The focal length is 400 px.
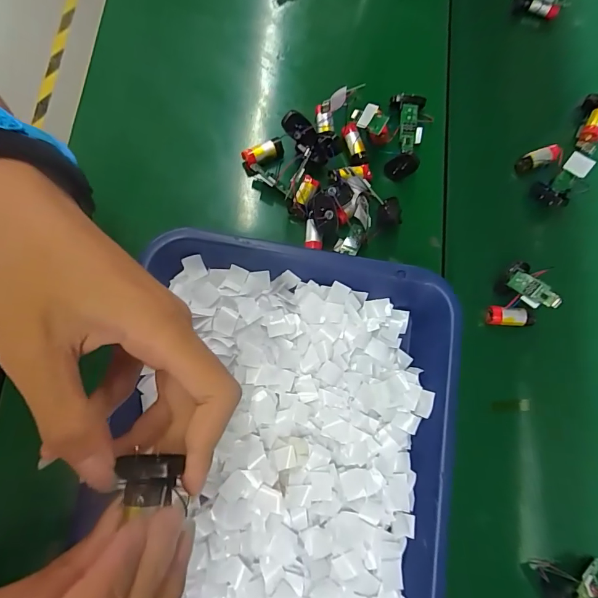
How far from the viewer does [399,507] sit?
0.292m

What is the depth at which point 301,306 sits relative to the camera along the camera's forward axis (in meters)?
0.320

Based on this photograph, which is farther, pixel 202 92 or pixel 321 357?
pixel 202 92

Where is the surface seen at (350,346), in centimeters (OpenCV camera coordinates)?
(4.1, 3.7, 31.3)

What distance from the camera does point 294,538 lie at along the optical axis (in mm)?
281

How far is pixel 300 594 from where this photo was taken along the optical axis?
0.905ft

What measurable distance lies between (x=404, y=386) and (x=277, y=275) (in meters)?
0.133

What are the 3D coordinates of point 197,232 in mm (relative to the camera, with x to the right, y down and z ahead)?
(-79, -52, 307)

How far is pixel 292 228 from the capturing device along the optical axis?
1.200ft

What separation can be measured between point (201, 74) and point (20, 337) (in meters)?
0.326

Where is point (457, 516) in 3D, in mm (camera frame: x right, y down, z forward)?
(305, 420, 765)

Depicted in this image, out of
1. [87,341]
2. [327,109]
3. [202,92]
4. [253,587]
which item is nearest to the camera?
[87,341]

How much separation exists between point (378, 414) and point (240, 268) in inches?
6.20

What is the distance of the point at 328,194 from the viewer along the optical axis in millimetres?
328

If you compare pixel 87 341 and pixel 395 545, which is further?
pixel 395 545

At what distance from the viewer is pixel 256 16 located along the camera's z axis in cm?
38.3

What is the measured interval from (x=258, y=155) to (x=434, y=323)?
0.208 metres

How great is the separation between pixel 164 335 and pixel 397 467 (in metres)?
0.224

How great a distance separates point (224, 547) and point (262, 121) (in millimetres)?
350

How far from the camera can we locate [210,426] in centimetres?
16.3

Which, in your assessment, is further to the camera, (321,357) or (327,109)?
(327,109)

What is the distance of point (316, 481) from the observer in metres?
0.290

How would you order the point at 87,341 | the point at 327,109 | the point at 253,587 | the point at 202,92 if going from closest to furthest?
the point at 87,341 → the point at 253,587 → the point at 327,109 → the point at 202,92
